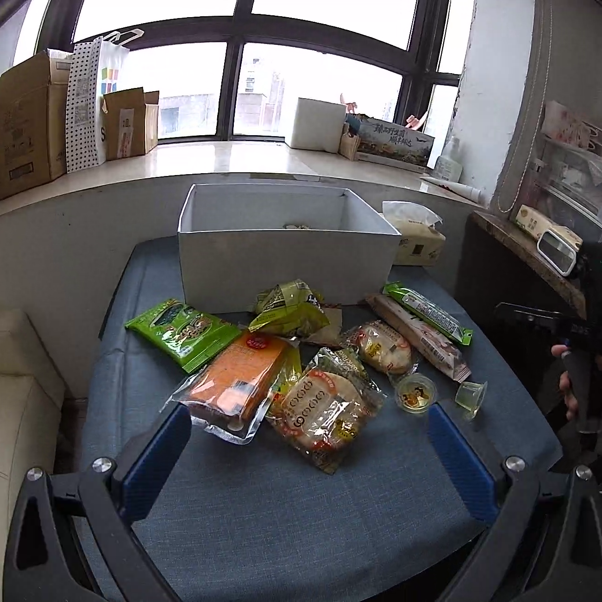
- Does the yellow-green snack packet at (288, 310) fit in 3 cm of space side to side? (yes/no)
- no
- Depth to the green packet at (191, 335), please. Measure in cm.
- approximately 28.7 cm
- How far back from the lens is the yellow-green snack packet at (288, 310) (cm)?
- approximately 30.5 cm
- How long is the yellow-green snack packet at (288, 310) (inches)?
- approximately 3.3 in
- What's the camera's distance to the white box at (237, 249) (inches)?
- approximately 12.2 in
